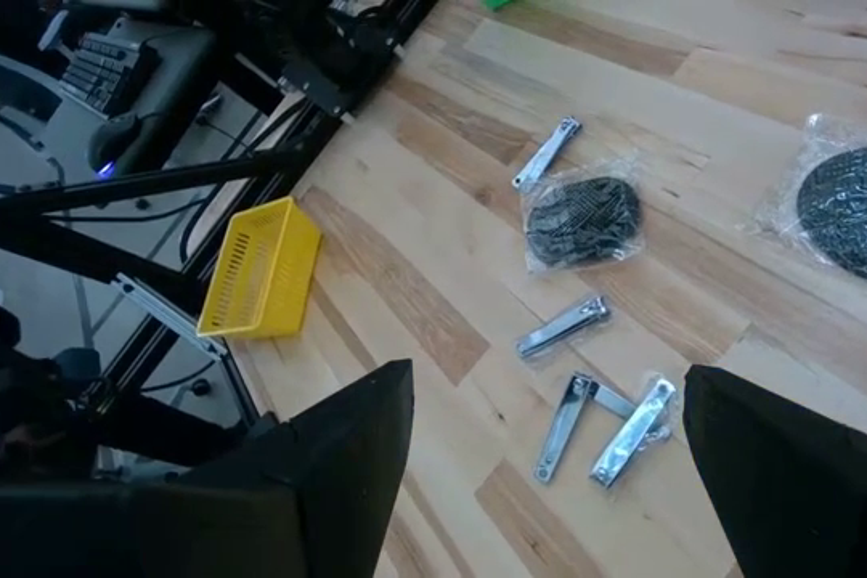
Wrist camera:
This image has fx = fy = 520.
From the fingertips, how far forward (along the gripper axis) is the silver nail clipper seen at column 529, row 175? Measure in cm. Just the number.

37.6

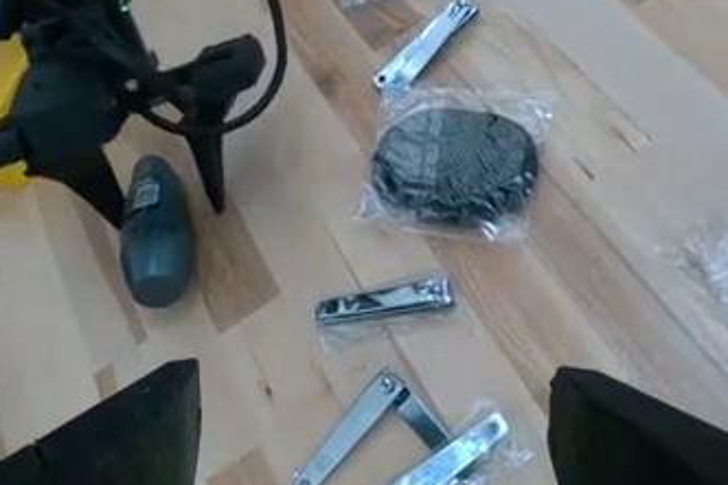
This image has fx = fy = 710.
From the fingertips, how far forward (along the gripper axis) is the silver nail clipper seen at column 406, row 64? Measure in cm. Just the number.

36.8

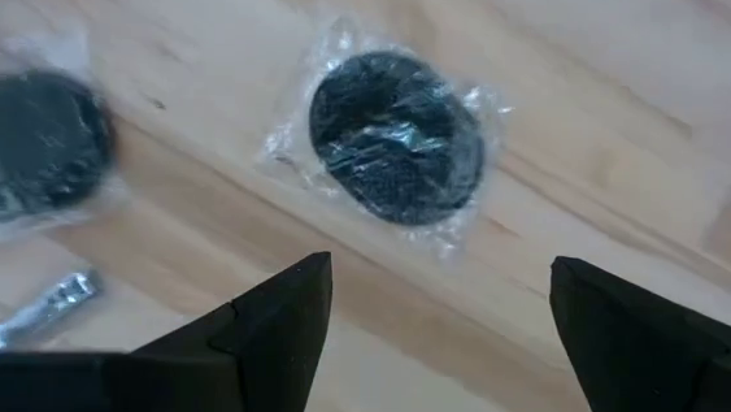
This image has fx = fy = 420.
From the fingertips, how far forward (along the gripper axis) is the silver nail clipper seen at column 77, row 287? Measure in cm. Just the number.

9.1

